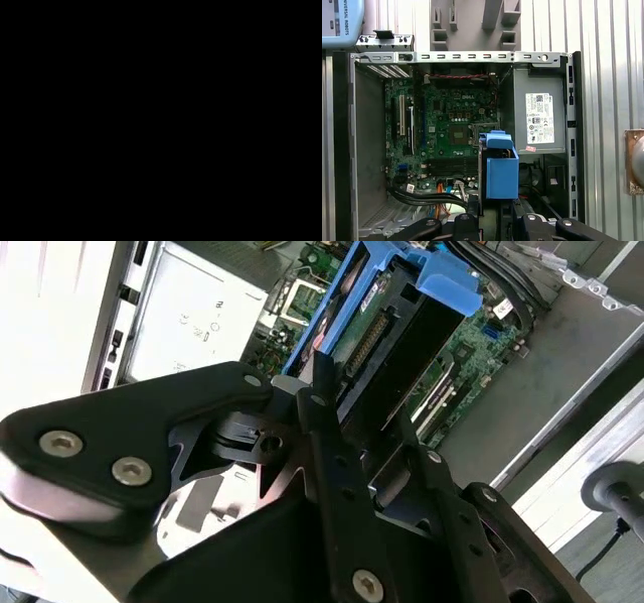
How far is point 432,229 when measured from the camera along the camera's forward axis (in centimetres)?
9.8

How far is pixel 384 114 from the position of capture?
431 millimetres

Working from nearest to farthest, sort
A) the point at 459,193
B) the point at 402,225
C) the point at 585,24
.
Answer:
the point at 402,225 < the point at 459,193 < the point at 585,24

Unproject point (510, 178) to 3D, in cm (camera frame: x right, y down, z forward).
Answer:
(1.7, 3.5, 12.4)

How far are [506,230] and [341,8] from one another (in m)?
0.517

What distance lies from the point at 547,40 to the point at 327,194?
2.001ft

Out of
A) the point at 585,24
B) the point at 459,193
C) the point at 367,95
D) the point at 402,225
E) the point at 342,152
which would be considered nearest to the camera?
the point at 342,152

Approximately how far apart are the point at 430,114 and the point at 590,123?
0.374 metres

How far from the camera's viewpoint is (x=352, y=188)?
277 millimetres

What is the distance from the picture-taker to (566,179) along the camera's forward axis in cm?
30.5

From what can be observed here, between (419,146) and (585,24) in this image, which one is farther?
(585,24)

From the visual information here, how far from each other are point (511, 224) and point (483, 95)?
337mm

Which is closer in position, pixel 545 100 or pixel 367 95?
pixel 545 100

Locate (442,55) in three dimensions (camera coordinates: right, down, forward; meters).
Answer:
(-0.058, -0.096, 0.283)

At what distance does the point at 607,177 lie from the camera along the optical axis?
47.6cm

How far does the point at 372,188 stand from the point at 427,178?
0.342 ft

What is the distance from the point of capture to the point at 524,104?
306 mm

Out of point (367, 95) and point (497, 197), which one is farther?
point (367, 95)

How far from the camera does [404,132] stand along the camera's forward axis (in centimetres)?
41.6

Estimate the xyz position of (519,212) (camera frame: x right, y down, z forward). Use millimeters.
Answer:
(23, 55, 122)

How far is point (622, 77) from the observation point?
47.8 cm

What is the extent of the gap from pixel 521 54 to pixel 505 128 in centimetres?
14.4

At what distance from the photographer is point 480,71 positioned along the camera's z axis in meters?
0.306
